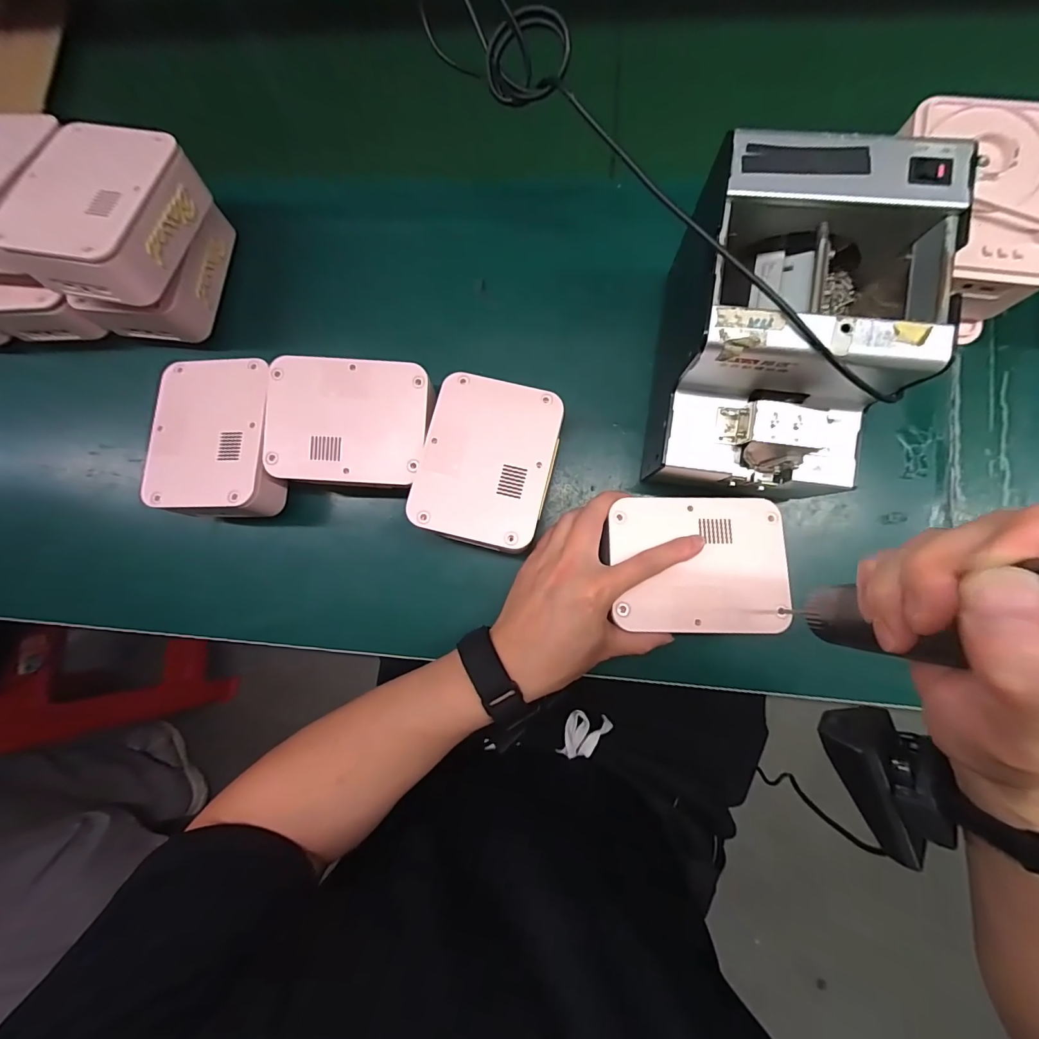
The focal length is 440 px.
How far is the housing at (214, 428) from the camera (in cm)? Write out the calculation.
Opposite edges: (215, 359), (215, 515)
Physical size: about 13.3 cm
Size in the image = 515 - 359 = 156 px
Distance from the camera = focal length * physical size / size in the image = 440 * 13.3 / 156 = 37.5 cm
